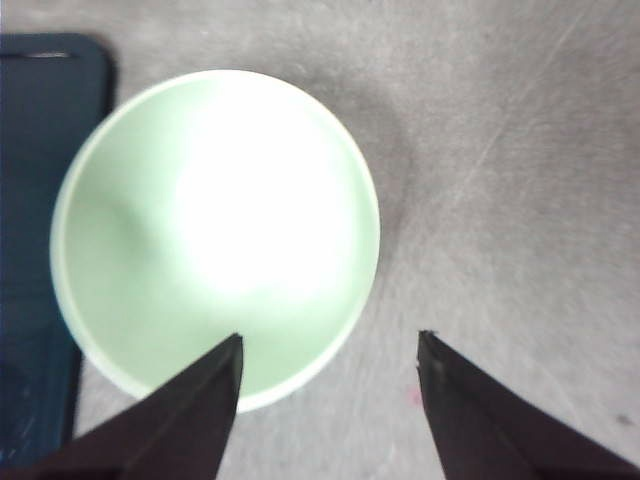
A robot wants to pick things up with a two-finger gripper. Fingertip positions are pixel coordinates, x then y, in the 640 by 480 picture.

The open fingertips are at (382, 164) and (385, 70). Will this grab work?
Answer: No

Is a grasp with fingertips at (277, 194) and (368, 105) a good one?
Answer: Yes

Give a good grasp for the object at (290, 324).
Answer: [[273, 190], [275, 57]]

